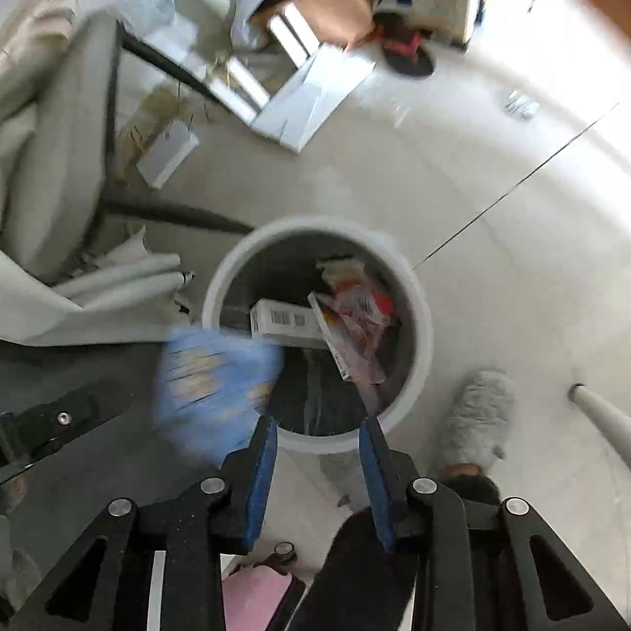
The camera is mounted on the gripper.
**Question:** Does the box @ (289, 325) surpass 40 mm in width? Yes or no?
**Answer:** Yes.

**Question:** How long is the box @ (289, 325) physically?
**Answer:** About 95 mm.

